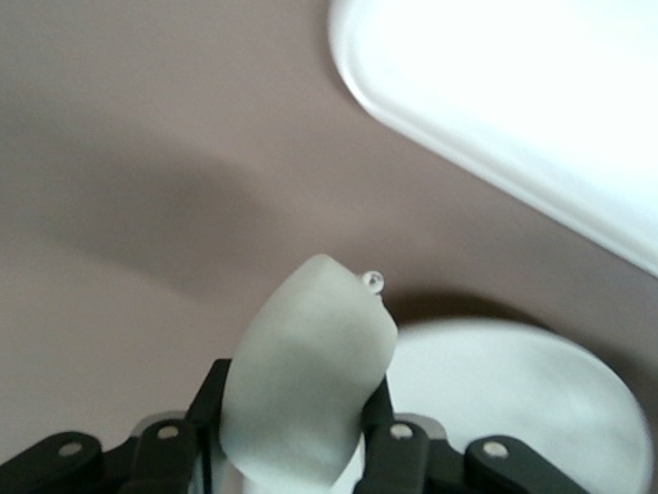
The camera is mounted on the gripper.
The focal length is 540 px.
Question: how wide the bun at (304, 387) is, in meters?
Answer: approx. 0.034 m

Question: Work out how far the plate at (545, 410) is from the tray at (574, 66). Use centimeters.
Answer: approx. 16.6 cm

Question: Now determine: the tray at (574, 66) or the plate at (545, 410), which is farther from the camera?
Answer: the plate

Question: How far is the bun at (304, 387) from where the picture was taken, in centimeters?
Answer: approx. 12.8 cm

